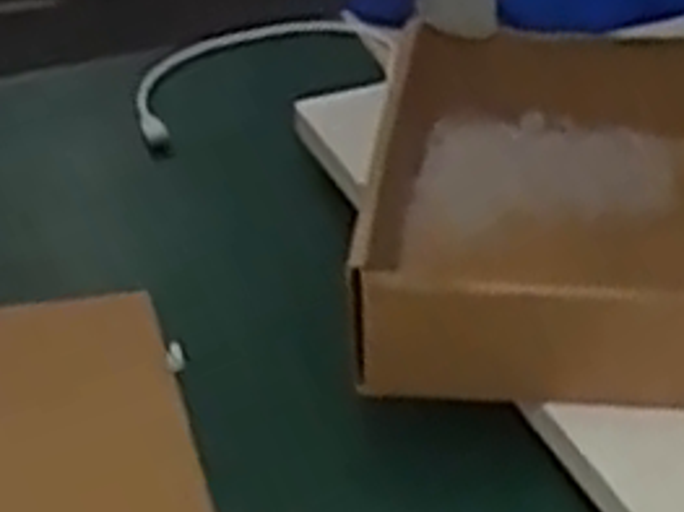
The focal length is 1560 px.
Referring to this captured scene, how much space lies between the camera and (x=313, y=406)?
882 mm

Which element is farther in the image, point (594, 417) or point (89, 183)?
point (89, 183)

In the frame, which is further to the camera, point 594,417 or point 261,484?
point 261,484

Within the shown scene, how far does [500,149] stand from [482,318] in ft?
0.538

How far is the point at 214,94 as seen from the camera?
822 mm

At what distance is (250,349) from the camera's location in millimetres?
888

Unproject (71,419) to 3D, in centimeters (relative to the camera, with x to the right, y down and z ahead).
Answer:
(-11.2, 7.0, 70.2)

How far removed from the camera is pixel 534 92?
2.221 ft

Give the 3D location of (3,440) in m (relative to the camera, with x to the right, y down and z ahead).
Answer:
(-0.139, 0.078, 0.700)

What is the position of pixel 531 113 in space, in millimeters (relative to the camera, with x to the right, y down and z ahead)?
(82, -63, 678)

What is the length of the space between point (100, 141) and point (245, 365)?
15.4 centimetres

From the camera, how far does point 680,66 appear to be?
0.670 meters

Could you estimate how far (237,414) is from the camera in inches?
35.29

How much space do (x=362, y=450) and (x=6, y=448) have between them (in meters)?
0.247

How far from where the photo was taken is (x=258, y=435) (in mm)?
899

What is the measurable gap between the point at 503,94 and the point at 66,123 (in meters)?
0.236

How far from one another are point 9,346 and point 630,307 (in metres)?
0.264

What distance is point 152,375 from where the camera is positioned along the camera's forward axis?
691 millimetres

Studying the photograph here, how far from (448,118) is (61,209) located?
0.264 meters

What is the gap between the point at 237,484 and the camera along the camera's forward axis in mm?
908
